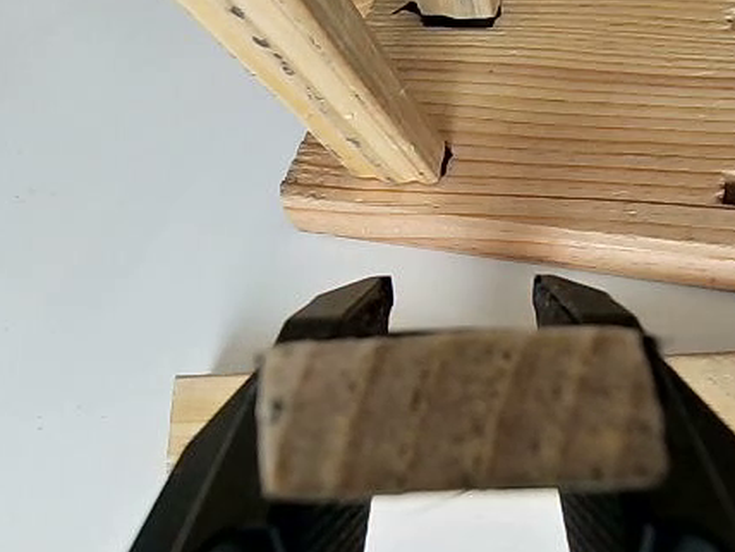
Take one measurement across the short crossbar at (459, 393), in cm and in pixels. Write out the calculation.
Real size ~ 1.7 cm
Edge pixels: (457, 329), (464, 490)
Size in pixels = sqrt((464 - 457)**2 + (490 - 329)**2) = 161 px
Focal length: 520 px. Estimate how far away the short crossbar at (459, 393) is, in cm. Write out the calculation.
Distance from the camera = focal length * real size / size in pixels = 520 * 1.7 / 161 = 5.5 cm
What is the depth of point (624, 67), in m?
0.20
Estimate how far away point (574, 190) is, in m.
0.18
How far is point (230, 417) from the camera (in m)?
0.06
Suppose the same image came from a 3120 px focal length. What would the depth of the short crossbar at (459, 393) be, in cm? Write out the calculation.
Distance from the camera = focal length * real size / size in pixels = 3120 * 1.7 / 161 = 32.9 cm
